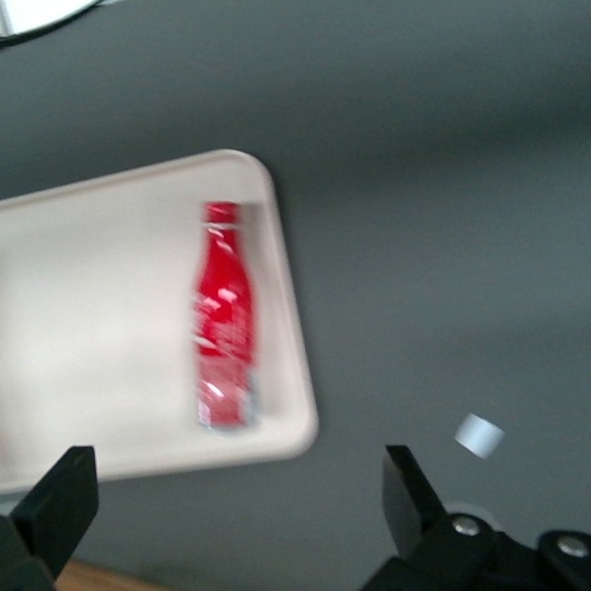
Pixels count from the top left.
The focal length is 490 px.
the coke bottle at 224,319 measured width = 4.8 centimeters
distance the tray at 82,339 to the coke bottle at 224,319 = 14.9 centimeters
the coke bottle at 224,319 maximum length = 18.8 centimeters
